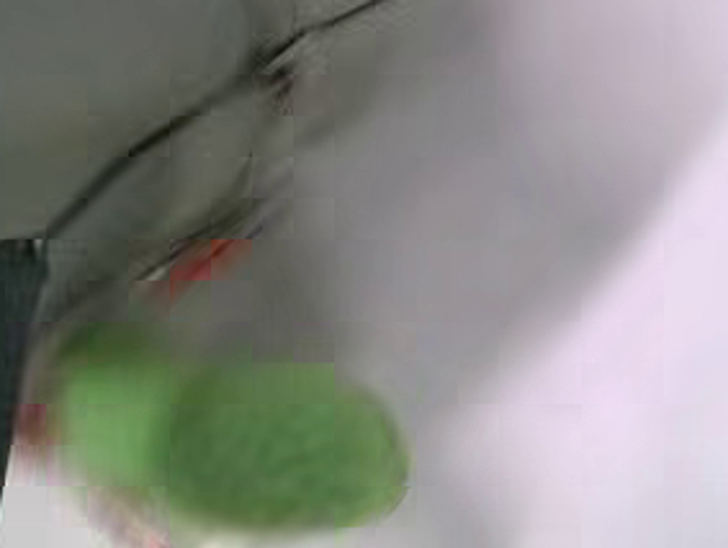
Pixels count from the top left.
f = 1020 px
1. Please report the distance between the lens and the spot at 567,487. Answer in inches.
7.7
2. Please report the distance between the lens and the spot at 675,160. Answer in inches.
8.9
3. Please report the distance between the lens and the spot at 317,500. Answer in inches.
6.2
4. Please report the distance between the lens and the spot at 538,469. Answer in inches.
7.7
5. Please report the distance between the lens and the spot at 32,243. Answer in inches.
3.6
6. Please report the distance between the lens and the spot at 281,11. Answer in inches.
4.8
